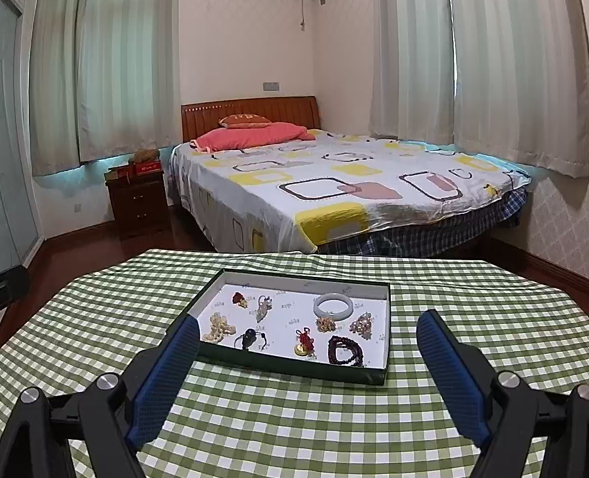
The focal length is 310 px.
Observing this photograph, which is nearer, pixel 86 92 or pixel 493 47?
pixel 493 47

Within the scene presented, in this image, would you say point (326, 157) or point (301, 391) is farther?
point (326, 157)

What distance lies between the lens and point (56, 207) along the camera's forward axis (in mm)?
2078

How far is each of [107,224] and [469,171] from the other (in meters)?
2.71

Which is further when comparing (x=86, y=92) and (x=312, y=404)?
(x=86, y=92)

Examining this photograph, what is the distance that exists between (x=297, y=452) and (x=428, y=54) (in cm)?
211.6

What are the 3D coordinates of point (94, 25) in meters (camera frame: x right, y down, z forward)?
(-1.617, -1.689, 1.628)

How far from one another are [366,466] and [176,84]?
2.64 metres

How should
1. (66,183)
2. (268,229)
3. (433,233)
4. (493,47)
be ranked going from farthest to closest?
(66,183) > (493,47) > (433,233) > (268,229)

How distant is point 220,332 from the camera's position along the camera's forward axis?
47.1 centimetres

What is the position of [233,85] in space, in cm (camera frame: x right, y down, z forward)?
(-57.2, -140.8, 256.0)

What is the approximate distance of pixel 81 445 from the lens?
0.845 feet

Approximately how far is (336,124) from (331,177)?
1.88 metres

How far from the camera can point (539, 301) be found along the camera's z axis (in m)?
0.47

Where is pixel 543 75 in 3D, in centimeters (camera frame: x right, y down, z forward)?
(124.4, -82.5, 101.1)

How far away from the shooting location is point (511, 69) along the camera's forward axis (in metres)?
1.15

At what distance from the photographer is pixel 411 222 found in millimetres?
946

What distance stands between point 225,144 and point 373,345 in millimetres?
2020

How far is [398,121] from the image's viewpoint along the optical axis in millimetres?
2045

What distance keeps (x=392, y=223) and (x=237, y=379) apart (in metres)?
0.67

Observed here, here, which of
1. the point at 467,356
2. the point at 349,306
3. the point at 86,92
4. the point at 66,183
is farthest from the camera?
the point at 66,183

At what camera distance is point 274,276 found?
58.8 centimetres

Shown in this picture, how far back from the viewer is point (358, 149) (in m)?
1.84
